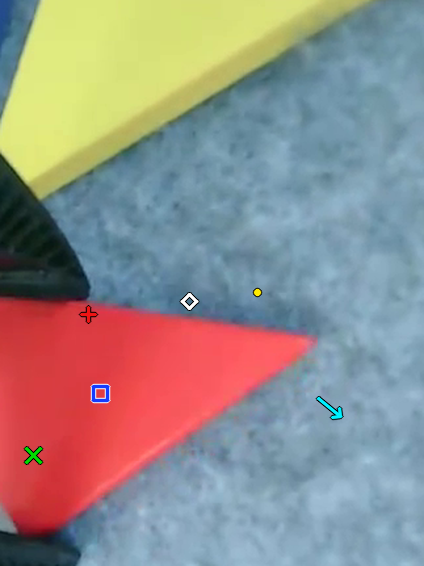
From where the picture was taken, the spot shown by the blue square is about eleven centimetres away.
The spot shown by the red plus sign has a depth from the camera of eleven centimetres.
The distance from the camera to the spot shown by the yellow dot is eleven centimetres.
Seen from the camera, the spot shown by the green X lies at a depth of eleven centimetres.
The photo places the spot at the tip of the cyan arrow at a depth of ten centimetres.
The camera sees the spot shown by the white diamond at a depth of eleven centimetres.
